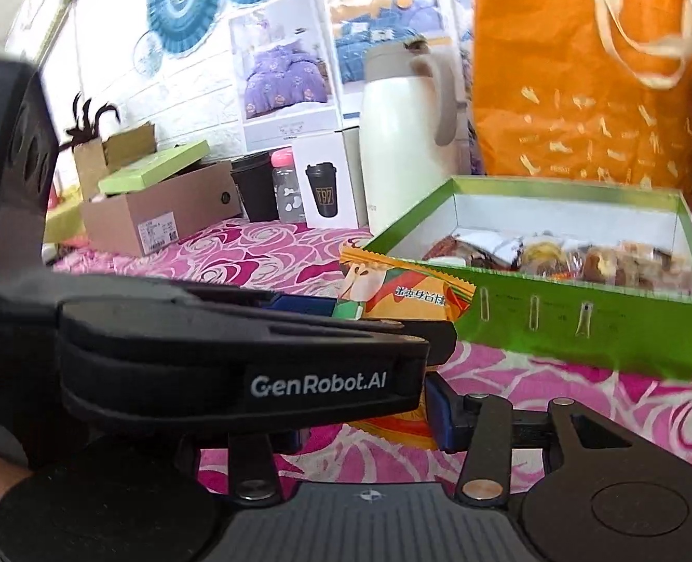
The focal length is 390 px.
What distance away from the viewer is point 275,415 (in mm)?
73

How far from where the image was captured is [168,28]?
2.284 ft

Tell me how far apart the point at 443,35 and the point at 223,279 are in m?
0.451

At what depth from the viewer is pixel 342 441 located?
0.739 feet

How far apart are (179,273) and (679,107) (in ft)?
2.324

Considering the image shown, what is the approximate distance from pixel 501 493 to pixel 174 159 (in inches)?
29.99

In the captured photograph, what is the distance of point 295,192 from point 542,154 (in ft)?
1.309

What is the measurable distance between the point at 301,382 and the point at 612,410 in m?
0.223

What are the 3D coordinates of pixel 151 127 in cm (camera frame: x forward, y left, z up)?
(86.8, 51.6, 39.8)

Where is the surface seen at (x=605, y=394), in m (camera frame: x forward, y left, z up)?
(0.208, -0.172, -0.076)

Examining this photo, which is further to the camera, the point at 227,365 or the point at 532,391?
the point at 532,391

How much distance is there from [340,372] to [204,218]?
726mm

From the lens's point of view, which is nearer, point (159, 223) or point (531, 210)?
point (531, 210)

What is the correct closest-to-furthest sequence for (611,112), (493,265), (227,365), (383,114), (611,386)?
(227,365) < (611,386) < (493,265) < (611,112) < (383,114)

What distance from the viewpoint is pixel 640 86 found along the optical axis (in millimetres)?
300

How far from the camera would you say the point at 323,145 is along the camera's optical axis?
54.0 cm

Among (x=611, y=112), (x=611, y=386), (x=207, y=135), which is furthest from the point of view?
(x=207, y=135)

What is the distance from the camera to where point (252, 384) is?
0.227 feet

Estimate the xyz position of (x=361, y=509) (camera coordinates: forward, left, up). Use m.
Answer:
(0.053, -0.002, -0.036)

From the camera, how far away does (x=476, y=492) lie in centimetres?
5.4

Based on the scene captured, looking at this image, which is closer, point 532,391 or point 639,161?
point 532,391

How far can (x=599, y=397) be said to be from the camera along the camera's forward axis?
0.207 metres

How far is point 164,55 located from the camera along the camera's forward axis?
74.0cm
